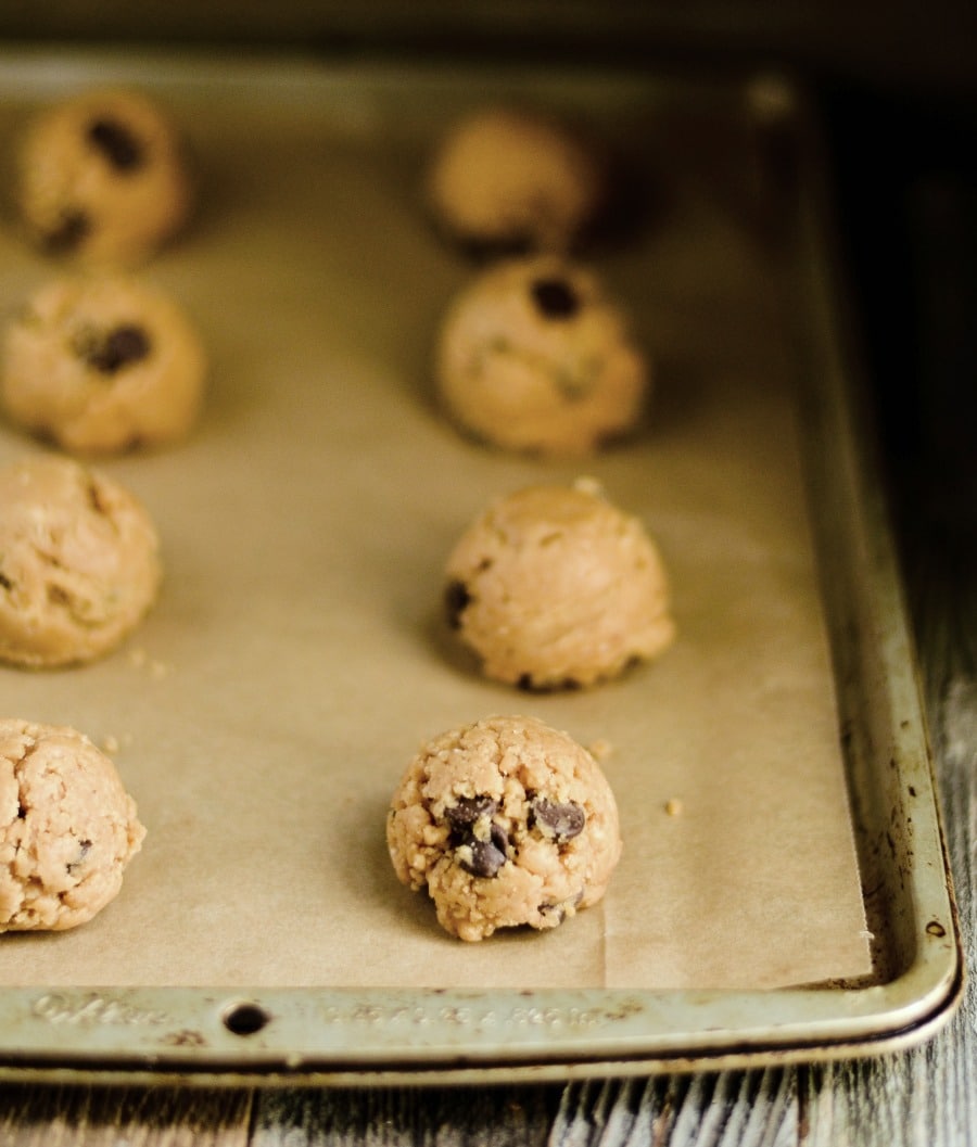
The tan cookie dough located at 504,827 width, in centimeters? I'd estimate 3.6 centimeters.
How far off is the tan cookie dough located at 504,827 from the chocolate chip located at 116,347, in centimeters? About 13.6 centimeters, straight-line.
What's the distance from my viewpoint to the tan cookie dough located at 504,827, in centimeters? Somewhere near 32.1 centimeters.
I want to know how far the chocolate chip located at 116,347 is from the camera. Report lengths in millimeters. Around 400 millimeters.
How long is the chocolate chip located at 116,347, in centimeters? Roughly 1.3 centimeters at its longest.
